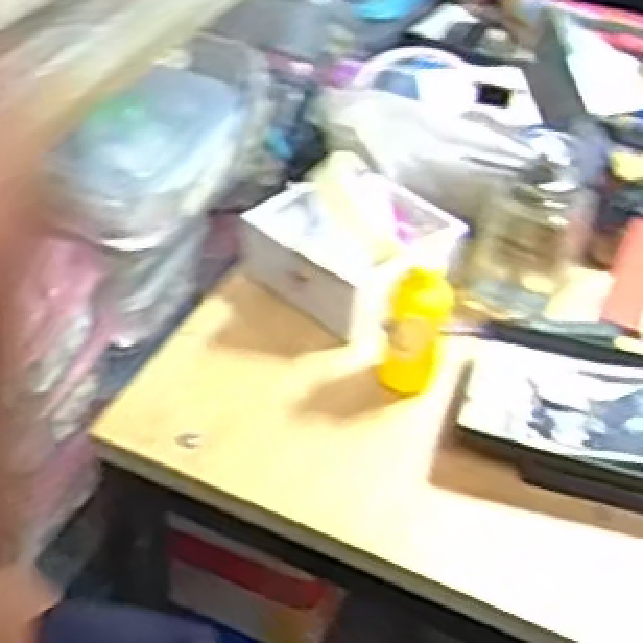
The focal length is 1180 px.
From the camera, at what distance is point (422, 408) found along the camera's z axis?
26.32 inches

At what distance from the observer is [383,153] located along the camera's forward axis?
2.642 feet

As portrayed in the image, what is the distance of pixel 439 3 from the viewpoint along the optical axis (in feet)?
3.44

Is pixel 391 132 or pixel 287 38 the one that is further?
pixel 287 38

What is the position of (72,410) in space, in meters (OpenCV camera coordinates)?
(-0.167, 0.059, 0.777)

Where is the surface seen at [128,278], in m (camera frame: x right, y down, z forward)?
(-0.130, -0.029, 0.784)

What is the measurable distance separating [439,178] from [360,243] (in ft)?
0.28

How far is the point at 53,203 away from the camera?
69.1 cm

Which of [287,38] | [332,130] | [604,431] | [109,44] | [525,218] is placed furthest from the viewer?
[287,38]

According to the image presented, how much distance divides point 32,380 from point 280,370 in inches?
5.81

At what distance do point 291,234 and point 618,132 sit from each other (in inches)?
11.00

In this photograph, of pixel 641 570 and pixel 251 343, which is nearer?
pixel 641 570

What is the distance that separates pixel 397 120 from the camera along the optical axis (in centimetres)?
78.7

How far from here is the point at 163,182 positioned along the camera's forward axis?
719mm

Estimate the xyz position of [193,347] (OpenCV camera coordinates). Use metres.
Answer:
(-0.079, 0.016, 0.721)

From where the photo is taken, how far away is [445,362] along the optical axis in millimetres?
684

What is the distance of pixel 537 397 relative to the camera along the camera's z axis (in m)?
0.66

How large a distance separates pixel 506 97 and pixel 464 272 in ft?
0.43

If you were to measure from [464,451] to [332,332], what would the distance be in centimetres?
11.7

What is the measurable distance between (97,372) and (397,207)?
236mm

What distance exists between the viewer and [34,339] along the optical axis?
0.68 metres

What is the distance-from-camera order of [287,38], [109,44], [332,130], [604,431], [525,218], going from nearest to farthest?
[109,44], [604,431], [525,218], [332,130], [287,38]

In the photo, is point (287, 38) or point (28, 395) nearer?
point (28, 395)
